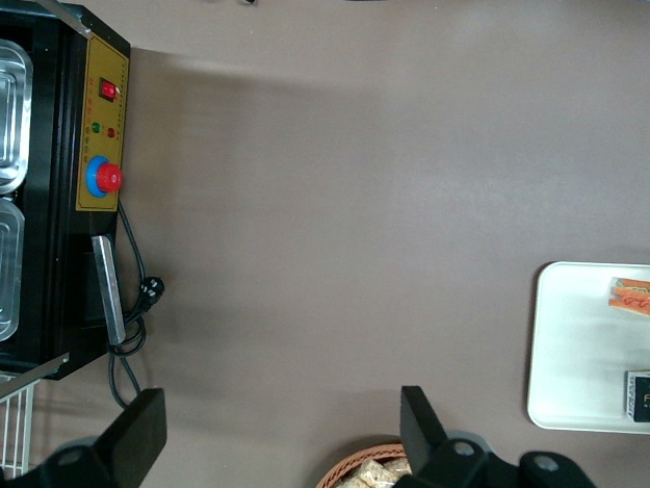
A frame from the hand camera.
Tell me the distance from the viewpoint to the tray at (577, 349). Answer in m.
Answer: Around 0.595 m.
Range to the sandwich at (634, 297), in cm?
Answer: Around 55.2 cm.
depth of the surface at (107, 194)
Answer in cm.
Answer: Around 54.9 cm.
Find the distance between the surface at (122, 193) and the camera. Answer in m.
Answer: Around 0.601 m.
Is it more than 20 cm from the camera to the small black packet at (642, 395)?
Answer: Yes.
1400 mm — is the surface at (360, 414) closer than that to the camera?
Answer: Yes.
